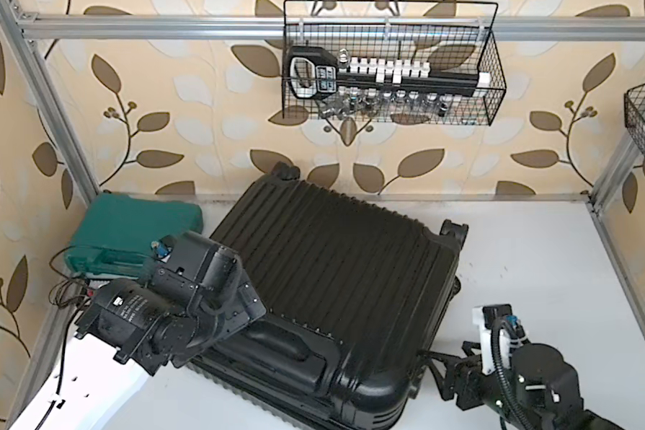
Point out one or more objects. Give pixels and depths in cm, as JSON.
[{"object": "black socket tool set", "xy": [339, 86], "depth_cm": 88.6}]
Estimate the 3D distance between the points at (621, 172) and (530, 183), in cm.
19.4
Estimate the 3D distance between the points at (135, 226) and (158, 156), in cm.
18.3
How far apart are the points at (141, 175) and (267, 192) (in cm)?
42.4
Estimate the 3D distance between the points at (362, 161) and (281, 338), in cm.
57.0
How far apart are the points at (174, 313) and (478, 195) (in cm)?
98.4
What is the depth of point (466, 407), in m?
0.72
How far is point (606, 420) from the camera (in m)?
0.62
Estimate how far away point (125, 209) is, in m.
1.18
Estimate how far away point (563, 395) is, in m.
0.59
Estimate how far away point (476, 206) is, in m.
1.22
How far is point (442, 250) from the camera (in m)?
0.87
